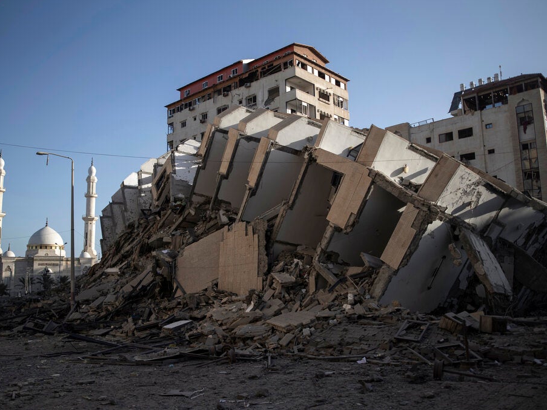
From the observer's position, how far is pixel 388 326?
29.1 ft

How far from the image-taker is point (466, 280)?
12.2 m

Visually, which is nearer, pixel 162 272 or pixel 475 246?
pixel 475 246

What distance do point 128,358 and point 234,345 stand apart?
7.32 feet

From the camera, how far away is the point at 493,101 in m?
34.3

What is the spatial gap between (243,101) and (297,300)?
1301 inches

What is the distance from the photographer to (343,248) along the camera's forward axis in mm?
13224

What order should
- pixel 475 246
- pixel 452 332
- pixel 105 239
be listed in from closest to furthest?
1. pixel 452 332
2. pixel 475 246
3. pixel 105 239

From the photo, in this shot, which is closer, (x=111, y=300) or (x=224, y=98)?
(x=111, y=300)

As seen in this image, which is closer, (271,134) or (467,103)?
(271,134)

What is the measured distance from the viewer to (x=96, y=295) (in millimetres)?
17354

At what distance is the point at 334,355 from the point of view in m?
8.26

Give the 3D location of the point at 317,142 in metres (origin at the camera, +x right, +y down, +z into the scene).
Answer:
(1.42, -2.04, 14.65)

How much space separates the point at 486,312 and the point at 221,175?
39.5ft

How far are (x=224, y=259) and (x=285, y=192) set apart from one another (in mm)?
4085

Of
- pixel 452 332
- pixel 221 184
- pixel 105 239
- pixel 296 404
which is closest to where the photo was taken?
pixel 296 404

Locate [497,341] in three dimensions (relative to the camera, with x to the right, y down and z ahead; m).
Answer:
(3.72, 2.27, 7.41)

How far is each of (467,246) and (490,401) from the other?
20.2ft

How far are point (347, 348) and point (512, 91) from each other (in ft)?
104

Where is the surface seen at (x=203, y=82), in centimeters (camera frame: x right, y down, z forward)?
(-740, -1302, 4837)

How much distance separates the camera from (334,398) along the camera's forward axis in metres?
5.49

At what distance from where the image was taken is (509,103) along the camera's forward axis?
31.3 meters

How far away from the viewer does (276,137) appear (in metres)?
16.9
